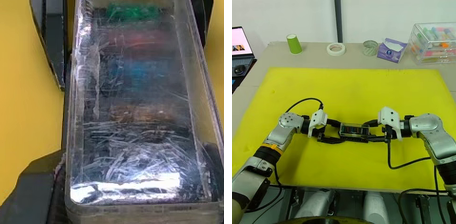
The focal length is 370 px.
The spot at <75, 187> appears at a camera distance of 7.8 cm.
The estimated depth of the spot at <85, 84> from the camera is 10.5 cm.
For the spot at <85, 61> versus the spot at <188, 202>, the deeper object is the spot at <85, 61>.
